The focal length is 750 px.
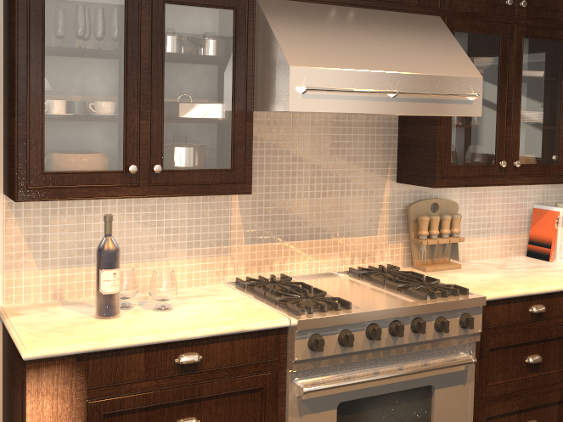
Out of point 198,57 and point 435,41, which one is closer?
point 198,57

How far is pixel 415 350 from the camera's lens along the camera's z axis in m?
3.06

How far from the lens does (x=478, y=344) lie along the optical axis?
10.8 ft

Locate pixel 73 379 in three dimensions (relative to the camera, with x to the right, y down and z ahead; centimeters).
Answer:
(-67, 54, 247)

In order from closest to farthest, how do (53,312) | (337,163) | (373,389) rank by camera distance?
(53,312) < (373,389) < (337,163)

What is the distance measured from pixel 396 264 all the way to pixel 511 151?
2.61ft

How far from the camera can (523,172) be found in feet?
12.1

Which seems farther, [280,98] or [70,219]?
[70,219]

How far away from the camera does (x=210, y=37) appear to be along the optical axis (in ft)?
9.42

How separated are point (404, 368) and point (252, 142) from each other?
111 centimetres

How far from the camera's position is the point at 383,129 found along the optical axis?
12.0 ft

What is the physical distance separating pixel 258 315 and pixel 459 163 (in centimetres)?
130

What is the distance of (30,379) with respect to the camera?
94.7 inches

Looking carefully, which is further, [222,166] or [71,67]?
[222,166]

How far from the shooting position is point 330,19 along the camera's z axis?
9.88 feet

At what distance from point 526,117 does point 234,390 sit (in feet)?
6.57

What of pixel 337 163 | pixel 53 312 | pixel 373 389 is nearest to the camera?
pixel 53 312

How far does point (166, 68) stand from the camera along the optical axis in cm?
281

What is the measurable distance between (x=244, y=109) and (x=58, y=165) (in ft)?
2.47

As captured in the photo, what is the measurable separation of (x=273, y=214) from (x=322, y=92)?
0.81 metres

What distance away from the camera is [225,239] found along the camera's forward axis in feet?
10.9

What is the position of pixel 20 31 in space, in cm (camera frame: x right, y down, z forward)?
(-89, -61, 255)

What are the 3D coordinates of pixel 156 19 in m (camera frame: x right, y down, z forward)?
(-0.46, -0.71, 2.76)
